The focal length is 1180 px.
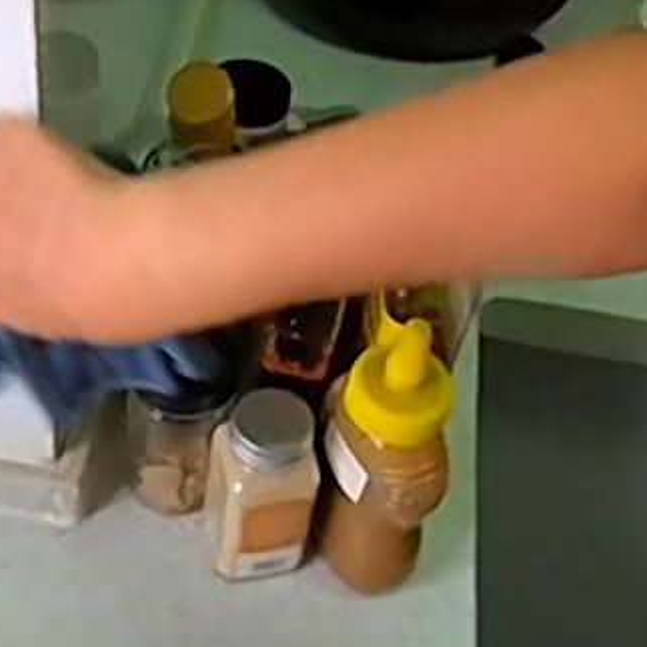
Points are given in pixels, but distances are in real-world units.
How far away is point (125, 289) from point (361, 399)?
0.192 m

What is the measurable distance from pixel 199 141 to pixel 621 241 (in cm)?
26.0

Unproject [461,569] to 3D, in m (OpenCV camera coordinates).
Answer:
(0.079, 0.141, 0.692)

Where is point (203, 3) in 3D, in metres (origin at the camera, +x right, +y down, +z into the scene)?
(-0.106, -0.283, 1.020)

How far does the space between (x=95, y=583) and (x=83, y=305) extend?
0.273 m

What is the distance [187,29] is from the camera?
0.988m

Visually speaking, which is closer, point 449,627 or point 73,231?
point 73,231

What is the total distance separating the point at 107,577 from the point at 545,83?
15.99 inches

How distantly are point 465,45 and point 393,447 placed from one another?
47.5 centimetres

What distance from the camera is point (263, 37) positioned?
40.05 inches

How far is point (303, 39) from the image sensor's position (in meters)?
1.014

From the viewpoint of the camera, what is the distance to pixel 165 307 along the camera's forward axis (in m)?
0.422

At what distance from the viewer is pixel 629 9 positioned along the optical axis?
1.044 meters

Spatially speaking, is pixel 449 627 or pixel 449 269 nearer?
pixel 449 269

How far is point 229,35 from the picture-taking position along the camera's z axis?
40.41 inches

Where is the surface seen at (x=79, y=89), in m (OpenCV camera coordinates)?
(-0.167, -0.160, 0.790)

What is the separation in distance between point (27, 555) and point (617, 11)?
2.314 feet

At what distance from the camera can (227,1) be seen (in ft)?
3.447

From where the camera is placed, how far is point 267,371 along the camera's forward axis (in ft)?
2.095

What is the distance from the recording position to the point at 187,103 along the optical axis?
1.865 ft
